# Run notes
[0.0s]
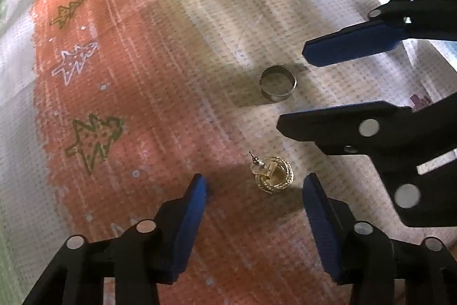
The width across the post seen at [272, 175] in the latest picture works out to 2cm.
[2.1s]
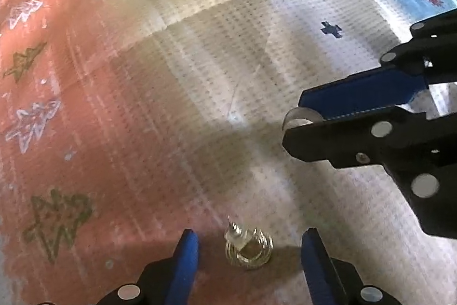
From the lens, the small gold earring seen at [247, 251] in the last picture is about 12cm away.
